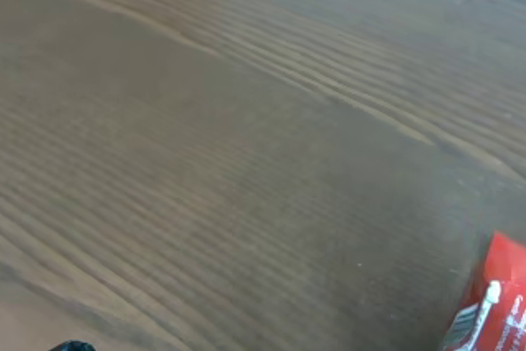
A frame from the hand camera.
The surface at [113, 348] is zero centimetres above the tabletop.
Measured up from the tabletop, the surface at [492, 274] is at three centimetres.
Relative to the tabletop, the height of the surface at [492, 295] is three centimetres.
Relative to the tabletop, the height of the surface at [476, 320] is three centimetres.
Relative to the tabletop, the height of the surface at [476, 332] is three centimetres.
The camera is twenty-two centimetres above the tabletop.
